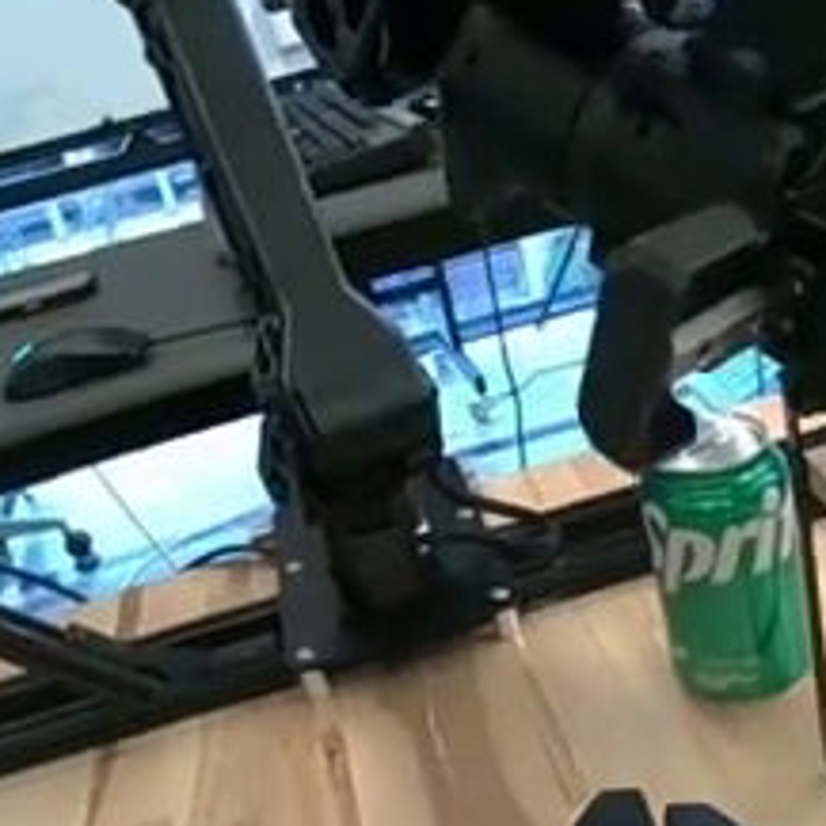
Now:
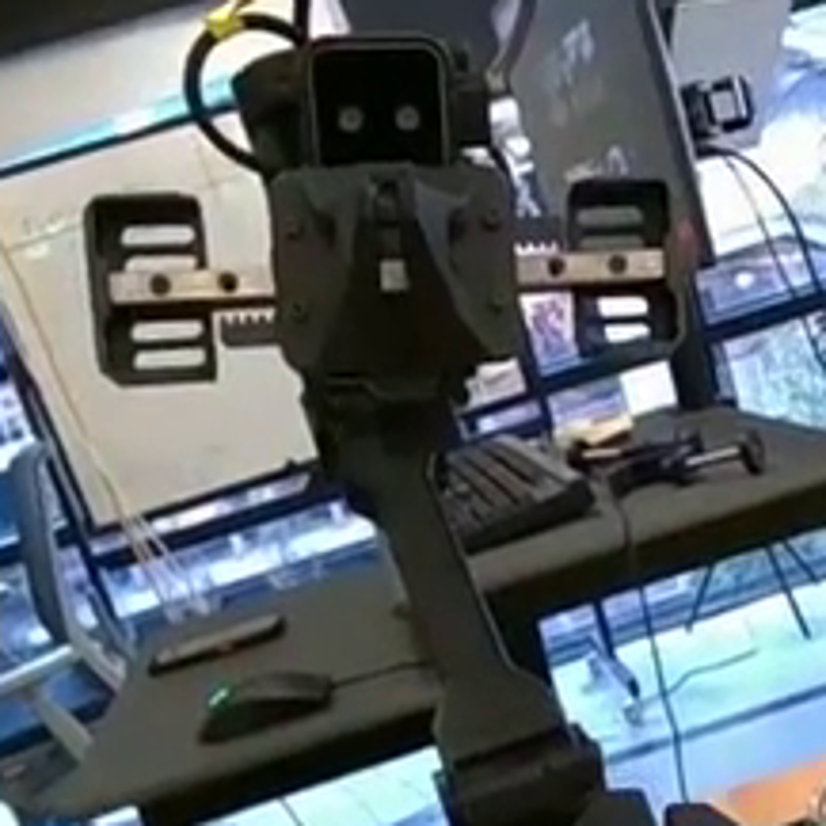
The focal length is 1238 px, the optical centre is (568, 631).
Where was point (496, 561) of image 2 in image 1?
[329, 209]
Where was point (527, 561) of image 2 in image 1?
[362, 212]
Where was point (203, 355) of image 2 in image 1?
moved
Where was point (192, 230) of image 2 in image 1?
out of view
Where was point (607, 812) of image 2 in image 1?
on the gripper
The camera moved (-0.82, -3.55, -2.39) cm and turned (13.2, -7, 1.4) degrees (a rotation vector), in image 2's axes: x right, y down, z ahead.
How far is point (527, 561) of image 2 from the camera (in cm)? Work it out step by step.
In image 1: (362, 212)
Lens distortion: small
With the camera's turn undone = (362, 212) rotated by (-13.2, 7, -1.4) degrees = (516, 518)
Parallax in y = 518 - 561 = -43 px
Pixels from centre = 518 - 631 = -113 px
Depth = (focal length * move down - pixels from centre * move ahead) / parallax = (1238 * (-3.55) - (-113) * (-2.39)) / (-43) = (-4394.9 - 270.07) / (-43) = -4664.97 / (-43) = 108.5 cm
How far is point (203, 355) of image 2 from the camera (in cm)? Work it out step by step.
In image 1: it moved, so can't triangulate
Depth ~ 39.4 cm
